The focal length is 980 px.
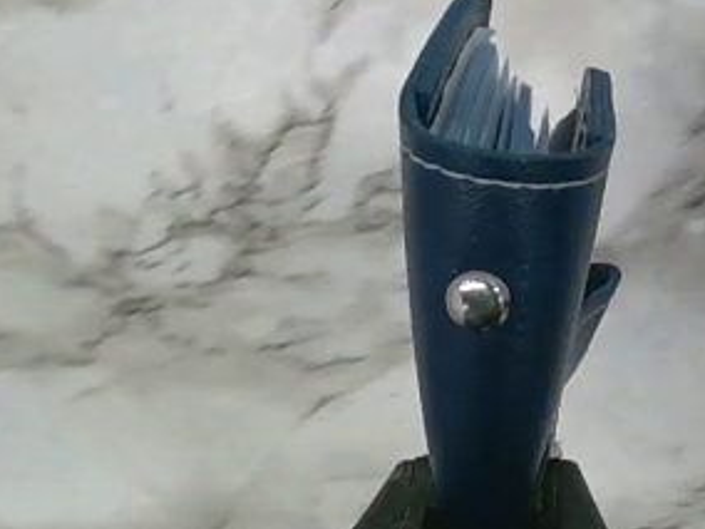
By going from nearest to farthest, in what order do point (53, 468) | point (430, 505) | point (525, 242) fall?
1. point (525, 242)
2. point (430, 505)
3. point (53, 468)

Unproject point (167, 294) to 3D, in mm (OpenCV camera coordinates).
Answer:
(-51, 9, 289)

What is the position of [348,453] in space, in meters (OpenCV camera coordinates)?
(-0.001, 0.055, 0.285)

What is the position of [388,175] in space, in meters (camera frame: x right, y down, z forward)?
(0.010, -0.023, 0.265)

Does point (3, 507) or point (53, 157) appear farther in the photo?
point (3, 507)

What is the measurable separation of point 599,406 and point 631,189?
0.199ft

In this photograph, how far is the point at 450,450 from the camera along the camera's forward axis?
4.24 inches

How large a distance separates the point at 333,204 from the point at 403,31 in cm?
4.9

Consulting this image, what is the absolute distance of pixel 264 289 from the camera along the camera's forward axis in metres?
0.281

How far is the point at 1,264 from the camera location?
0.984 feet

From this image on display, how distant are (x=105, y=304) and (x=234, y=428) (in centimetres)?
5.0

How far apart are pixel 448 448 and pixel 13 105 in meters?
0.215

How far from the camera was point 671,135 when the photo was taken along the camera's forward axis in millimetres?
243

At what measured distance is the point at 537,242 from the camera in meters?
0.090

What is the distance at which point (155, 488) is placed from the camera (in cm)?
30.4

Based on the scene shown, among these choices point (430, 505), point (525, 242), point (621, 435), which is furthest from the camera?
point (621, 435)

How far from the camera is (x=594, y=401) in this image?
0.862 ft

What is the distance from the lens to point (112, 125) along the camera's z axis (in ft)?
0.925

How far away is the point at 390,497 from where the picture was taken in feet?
0.402

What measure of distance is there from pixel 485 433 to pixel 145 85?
0.645 ft

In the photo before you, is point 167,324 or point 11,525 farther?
point 11,525

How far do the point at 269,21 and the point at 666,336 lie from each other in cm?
13.3

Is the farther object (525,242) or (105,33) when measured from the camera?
(105,33)
